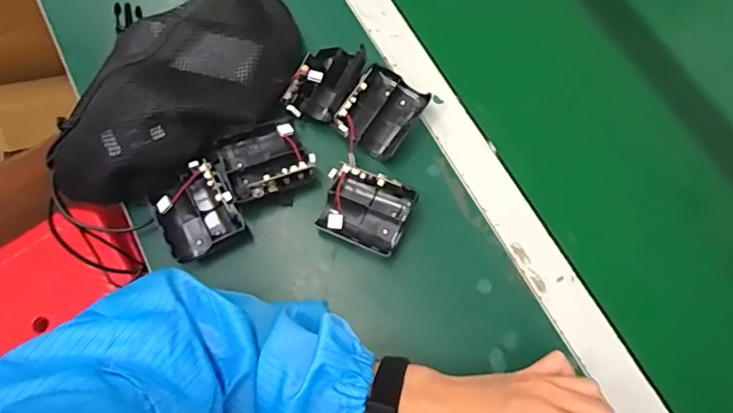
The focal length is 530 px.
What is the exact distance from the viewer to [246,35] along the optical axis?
19.88 inches

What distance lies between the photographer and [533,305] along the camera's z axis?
469mm

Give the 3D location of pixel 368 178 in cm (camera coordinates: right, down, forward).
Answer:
(0.2, -2.5, 48.0)

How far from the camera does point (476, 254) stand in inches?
19.28

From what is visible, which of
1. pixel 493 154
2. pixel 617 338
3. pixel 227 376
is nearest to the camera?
pixel 227 376

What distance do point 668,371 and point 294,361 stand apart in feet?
1.392

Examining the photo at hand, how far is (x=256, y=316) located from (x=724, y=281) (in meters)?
0.477

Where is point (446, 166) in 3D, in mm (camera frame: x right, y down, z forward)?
(77, -39, 516)

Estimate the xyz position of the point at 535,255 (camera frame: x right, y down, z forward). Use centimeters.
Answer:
(15.5, 4.5, 48.8)

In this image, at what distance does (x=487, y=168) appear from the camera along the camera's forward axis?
52.1cm

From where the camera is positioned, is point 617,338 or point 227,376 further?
point 617,338

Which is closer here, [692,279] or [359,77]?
[359,77]

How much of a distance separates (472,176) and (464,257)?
0.081 m

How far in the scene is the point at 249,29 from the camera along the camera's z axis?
52.1cm

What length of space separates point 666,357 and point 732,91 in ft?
0.958

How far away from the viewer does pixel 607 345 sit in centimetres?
46.2

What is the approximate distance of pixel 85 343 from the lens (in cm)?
32.8

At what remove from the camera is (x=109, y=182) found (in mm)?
482

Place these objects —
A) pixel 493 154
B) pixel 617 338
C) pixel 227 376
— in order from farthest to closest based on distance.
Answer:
1. pixel 493 154
2. pixel 617 338
3. pixel 227 376

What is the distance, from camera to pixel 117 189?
0.493 meters

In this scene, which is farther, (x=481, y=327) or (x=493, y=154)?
(x=493, y=154)

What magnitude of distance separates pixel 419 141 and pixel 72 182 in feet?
1.073

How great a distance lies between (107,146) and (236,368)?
237 mm
